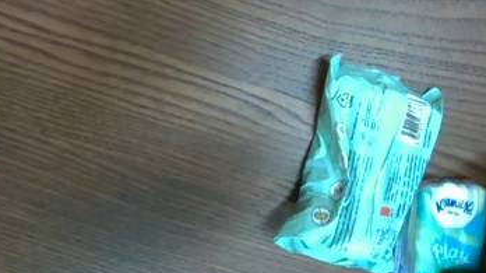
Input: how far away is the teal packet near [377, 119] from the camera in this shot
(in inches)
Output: 10.6 in from the camera.
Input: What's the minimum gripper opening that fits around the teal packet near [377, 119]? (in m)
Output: I'd say 0.068 m.
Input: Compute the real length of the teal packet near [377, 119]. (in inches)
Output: Looks like 4.7 in.
